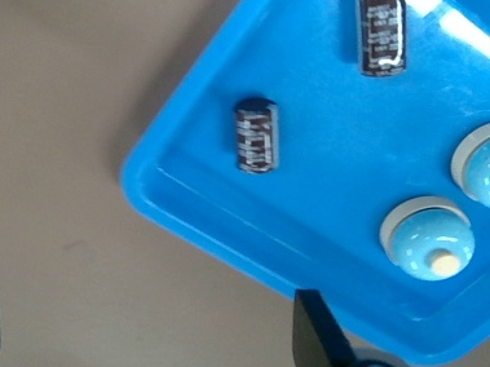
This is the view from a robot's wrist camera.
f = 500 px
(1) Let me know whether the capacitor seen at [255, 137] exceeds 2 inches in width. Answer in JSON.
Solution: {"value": false}
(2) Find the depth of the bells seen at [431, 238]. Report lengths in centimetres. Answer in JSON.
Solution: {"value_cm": 36.1}
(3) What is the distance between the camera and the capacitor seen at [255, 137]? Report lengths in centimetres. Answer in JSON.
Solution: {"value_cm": 33.5}
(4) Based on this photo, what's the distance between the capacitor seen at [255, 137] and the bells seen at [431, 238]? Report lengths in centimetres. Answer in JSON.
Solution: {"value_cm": 15.4}
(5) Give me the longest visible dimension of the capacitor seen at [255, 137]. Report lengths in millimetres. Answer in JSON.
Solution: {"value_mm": 52}
